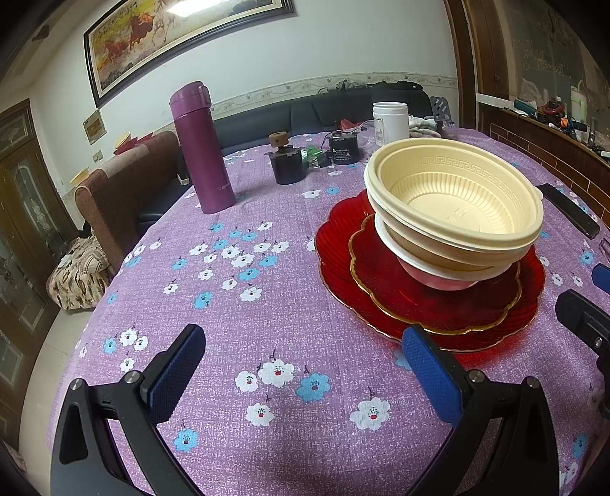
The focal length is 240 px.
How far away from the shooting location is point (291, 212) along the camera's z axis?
1.074 ft

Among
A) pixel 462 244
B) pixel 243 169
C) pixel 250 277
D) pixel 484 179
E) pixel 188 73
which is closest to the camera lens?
pixel 462 244

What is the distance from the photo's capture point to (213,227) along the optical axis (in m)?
0.341

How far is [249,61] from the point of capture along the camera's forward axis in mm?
1233

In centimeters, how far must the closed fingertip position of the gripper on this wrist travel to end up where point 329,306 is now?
7.1

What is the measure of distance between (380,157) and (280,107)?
149.8 cm

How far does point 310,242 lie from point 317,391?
16.6 cm

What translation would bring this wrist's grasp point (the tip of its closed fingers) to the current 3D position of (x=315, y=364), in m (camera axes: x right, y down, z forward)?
(0.009, 0.044, 0.029)

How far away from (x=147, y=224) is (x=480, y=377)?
1502 mm

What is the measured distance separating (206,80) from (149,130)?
2.236 feet

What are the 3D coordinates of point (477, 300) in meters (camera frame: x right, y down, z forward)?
(0.144, 0.036, 0.154)

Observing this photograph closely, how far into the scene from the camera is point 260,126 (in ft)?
4.431

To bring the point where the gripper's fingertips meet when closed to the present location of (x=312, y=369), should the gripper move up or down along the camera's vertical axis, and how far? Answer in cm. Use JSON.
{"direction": "down", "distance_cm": 4.7}

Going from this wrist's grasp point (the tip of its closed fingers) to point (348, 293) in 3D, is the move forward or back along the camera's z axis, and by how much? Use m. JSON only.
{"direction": "forward", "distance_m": 0.025}

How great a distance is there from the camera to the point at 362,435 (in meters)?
0.112

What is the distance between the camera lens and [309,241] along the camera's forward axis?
27.0 centimetres

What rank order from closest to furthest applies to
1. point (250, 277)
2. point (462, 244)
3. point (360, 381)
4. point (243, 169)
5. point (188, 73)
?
point (462, 244)
point (360, 381)
point (250, 277)
point (243, 169)
point (188, 73)

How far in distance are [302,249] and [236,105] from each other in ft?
5.631

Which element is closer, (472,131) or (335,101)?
(472,131)

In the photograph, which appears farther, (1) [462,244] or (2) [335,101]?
(2) [335,101]

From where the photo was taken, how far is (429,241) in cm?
11.9

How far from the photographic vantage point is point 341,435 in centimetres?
11.5

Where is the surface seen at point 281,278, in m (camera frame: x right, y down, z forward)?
(-0.022, 0.022, 0.233)

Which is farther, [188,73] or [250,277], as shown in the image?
[188,73]

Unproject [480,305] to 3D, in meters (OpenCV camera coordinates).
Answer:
(0.143, 0.040, 0.147)

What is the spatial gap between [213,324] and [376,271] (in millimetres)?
157

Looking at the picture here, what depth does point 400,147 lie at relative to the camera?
184 mm
